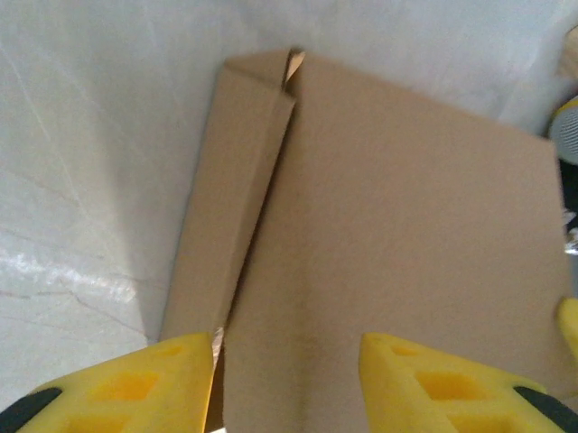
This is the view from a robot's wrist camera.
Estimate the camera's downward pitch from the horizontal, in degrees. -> 45°
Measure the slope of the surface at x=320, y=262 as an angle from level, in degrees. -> 29°
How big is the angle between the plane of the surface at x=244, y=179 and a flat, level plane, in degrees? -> 87°
